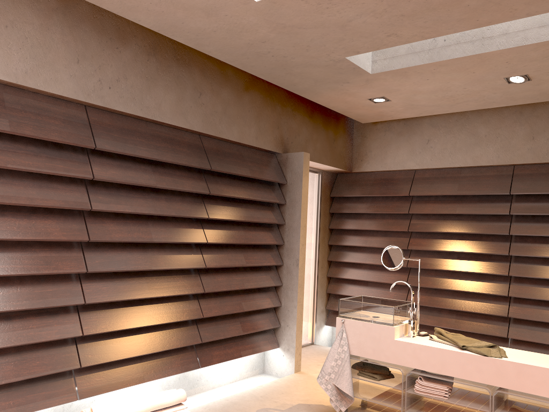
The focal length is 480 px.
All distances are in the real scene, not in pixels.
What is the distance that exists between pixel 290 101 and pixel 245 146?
75cm

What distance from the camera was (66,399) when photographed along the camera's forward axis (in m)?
2.78

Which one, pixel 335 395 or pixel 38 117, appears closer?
pixel 38 117

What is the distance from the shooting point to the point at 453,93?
406 centimetres

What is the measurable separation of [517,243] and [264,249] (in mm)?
2349

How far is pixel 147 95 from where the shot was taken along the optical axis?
3310 mm

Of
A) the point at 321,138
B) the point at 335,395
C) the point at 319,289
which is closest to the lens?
the point at 335,395

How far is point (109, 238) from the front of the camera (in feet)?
9.83

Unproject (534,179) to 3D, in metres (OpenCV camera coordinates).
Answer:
(2.40, -0.24, 4.39)

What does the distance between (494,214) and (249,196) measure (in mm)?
2363

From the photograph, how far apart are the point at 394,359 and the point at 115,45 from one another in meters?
2.70

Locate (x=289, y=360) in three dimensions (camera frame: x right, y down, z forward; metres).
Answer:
(0.13, 1.39, 4.30)

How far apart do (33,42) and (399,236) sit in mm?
3876

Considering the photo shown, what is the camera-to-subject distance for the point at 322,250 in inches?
218

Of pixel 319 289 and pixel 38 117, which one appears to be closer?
pixel 38 117

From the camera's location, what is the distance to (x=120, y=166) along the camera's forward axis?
3119 millimetres

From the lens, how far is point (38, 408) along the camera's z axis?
265 centimetres

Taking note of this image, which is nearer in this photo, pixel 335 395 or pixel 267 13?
pixel 267 13

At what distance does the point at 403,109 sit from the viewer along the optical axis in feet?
15.2

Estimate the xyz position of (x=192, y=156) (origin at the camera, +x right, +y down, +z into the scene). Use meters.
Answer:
(-0.62, -0.37, 3.59)

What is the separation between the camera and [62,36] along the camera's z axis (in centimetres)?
284

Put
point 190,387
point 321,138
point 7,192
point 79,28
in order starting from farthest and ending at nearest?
1. point 321,138
2. point 190,387
3. point 79,28
4. point 7,192

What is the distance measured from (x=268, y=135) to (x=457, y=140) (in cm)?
198
